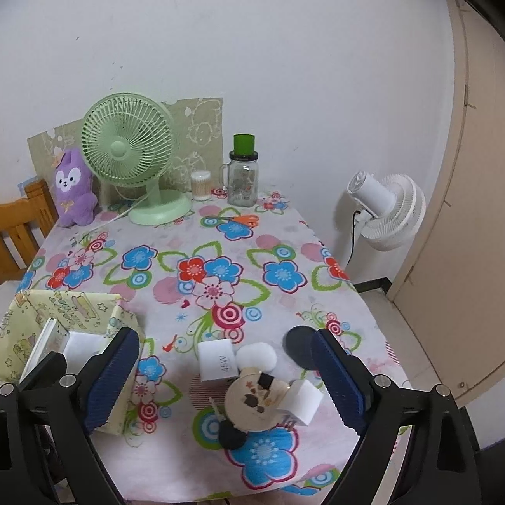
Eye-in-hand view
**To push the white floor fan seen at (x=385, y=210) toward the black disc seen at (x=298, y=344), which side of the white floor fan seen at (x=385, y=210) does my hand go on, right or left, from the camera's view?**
Right

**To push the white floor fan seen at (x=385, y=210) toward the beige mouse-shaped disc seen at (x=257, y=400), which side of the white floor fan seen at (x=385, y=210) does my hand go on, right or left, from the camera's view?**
Right

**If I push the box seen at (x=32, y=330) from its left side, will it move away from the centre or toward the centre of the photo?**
Toward the centre

